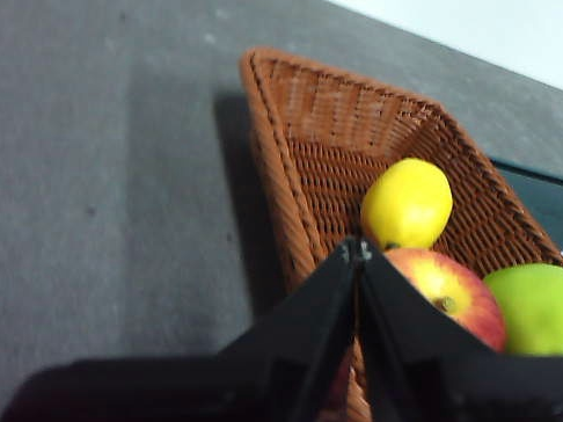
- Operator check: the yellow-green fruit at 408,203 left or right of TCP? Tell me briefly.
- To center on the yellow-green fruit at 408,203, the arm must translate right.
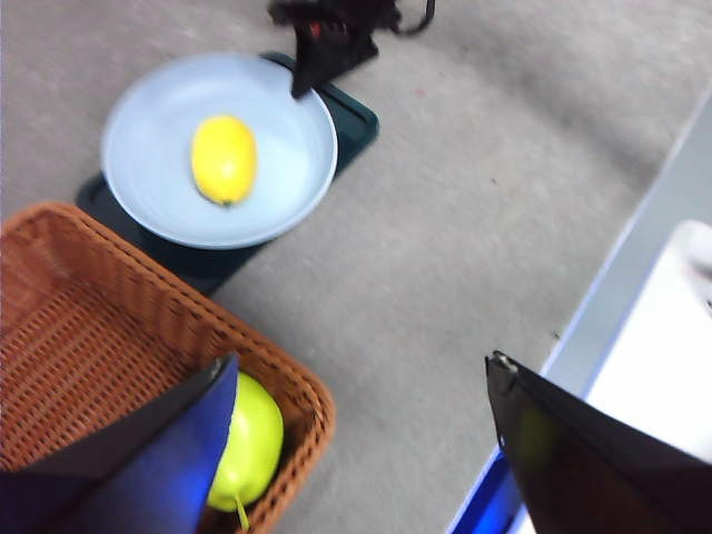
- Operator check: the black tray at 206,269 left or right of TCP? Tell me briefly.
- To center on the black tray at 206,269, the arm must translate left.
